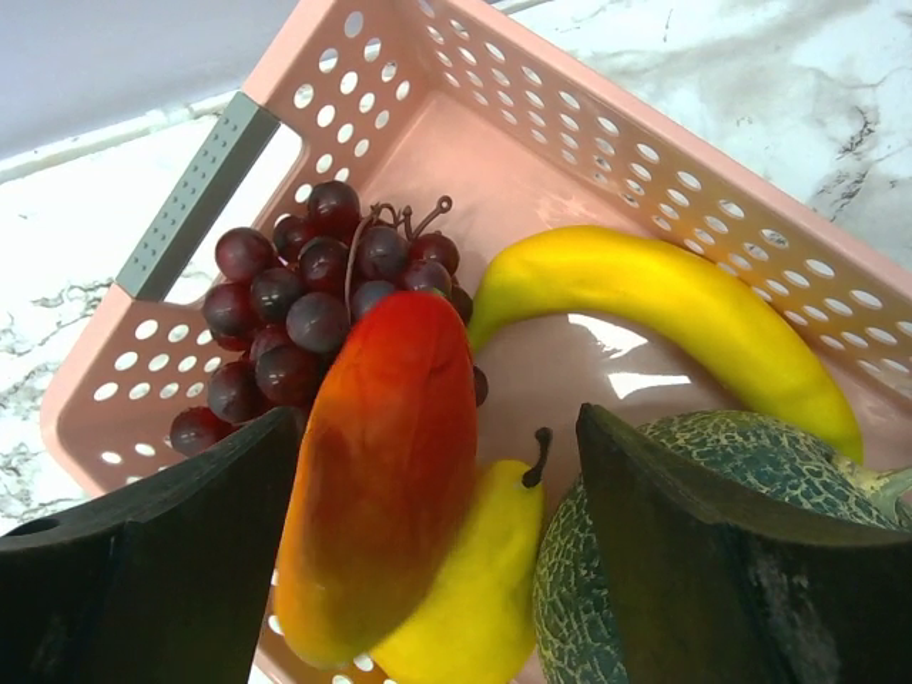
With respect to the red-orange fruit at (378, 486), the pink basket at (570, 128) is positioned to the right in the frame.
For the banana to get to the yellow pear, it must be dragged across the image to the left.
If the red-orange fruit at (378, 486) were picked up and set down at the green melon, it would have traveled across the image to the right.
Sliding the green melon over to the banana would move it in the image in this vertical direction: up.
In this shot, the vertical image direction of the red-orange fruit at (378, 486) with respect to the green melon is up.
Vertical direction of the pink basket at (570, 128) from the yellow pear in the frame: up
